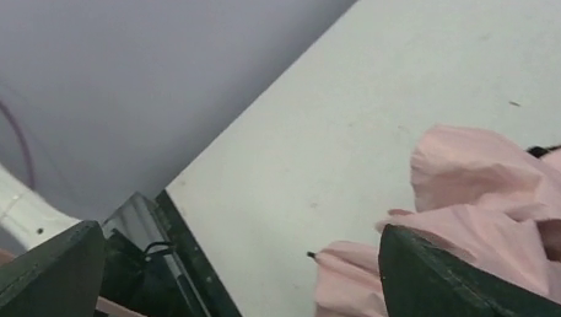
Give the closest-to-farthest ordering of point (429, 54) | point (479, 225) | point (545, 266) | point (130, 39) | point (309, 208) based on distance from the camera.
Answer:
point (545, 266) < point (479, 225) < point (309, 208) < point (429, 54) < point (130, 39)

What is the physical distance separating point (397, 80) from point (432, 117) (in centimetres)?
9.7

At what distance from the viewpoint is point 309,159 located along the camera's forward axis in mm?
671

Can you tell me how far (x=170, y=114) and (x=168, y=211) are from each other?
6.49 inches

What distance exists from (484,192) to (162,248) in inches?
18.95

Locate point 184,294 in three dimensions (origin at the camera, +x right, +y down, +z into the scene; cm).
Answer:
(-11.4, 16.1, 62.4)

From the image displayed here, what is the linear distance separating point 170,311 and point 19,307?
1.779 ft

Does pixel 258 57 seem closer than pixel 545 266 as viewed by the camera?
No

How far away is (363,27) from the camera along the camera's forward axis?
801mm

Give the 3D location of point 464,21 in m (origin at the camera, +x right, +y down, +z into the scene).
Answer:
(0.225, -0.168, 0.669)

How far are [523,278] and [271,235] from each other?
0.36 metres

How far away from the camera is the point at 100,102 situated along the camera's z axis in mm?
799

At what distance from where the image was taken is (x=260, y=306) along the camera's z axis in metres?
0.56

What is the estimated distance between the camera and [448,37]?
667 millimetres

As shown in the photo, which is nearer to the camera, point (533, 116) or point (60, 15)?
point (533, 116)

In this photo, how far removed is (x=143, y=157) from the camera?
861 millimetres

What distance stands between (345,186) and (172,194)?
32.3 centimetres

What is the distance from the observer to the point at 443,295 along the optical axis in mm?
103

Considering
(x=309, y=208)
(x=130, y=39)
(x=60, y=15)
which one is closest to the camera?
(x=309, y=208)

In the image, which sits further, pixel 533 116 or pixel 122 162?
pixel 122 162

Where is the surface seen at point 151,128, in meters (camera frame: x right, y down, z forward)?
(-0.208, -0.048, 0.849)

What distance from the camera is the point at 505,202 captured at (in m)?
0.33

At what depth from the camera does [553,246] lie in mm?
334
